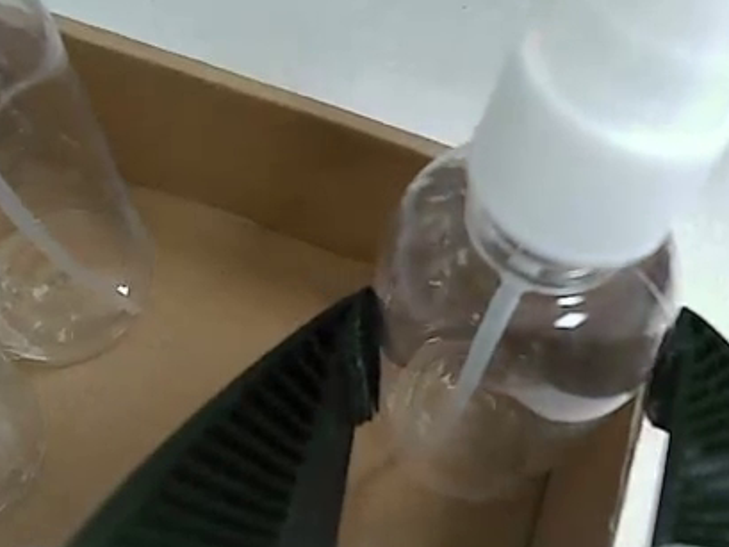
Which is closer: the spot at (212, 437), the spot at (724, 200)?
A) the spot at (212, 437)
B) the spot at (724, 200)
A)

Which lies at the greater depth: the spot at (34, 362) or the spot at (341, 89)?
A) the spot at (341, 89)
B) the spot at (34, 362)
A)

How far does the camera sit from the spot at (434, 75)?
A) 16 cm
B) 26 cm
B)

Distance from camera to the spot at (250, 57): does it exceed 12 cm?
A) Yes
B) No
A)

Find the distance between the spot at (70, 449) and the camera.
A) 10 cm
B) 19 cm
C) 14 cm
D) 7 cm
B)

